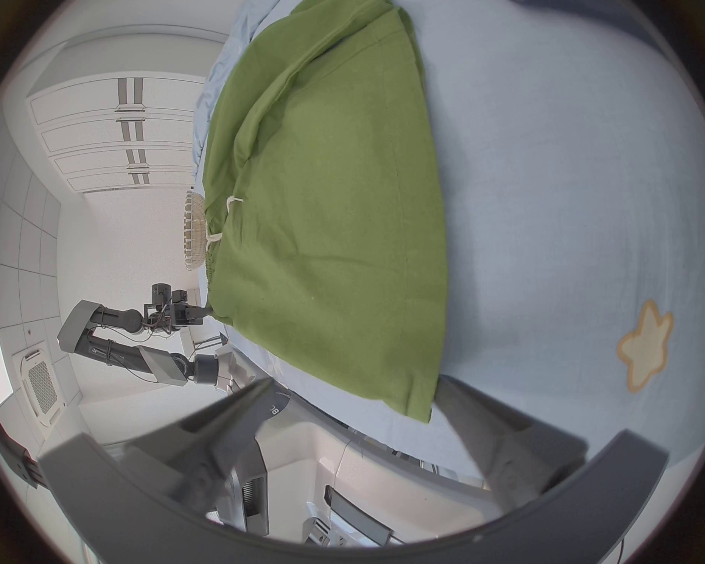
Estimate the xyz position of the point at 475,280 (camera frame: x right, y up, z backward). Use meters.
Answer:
(0.055, 0.001, -0.080)

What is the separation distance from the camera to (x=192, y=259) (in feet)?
1.575

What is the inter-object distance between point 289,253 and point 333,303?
0.065 meters

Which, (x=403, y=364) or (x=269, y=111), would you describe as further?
(x=269, y=111)

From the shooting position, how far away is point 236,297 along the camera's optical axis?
24.8 cm

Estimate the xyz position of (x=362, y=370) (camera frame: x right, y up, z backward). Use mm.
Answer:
(7, -57, -121)

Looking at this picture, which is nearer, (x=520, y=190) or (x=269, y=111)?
(x=520, y=190)

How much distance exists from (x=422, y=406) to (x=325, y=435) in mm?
156

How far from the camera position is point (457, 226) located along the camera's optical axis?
0.081m

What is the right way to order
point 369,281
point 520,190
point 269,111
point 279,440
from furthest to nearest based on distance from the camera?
point 279,440
point 269,111
point 369,281
point 520,190

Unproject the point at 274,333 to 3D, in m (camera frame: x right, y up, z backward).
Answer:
(-0.078, -0.051, -0.185)

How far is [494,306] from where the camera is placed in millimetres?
75

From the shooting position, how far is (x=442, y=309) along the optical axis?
0.087 m

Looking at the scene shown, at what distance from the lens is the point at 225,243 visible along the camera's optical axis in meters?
0.254

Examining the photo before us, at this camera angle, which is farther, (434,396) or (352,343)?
(352,343)

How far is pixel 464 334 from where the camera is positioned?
0.086 meters

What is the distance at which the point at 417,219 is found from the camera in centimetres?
9.1

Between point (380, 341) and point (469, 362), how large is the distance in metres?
0.050

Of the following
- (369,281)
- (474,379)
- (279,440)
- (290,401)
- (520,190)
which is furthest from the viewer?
(290,401)

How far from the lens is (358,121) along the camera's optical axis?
3.99 inches

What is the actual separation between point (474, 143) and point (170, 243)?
3027mm

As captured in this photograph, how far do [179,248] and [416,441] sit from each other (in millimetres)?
3032

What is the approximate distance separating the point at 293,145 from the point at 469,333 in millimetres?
193
